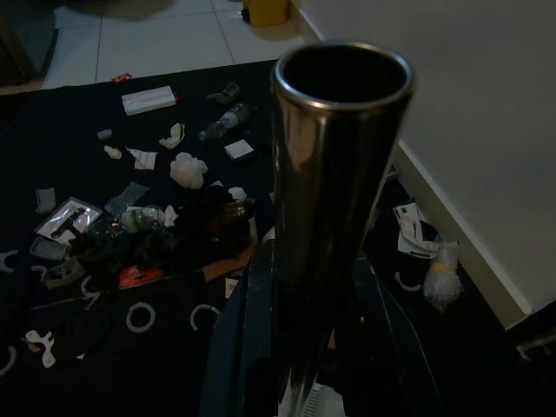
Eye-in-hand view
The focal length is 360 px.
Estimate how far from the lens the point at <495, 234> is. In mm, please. Estimated at 727 mm.
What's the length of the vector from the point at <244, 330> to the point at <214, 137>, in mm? Around 1080 mm.
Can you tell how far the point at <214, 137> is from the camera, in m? Approximately 1.101 m.
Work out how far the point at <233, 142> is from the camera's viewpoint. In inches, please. 43.1 in or so.
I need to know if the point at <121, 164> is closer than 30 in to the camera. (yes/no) no
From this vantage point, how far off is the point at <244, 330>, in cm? Its depth is about 6.7 cm.
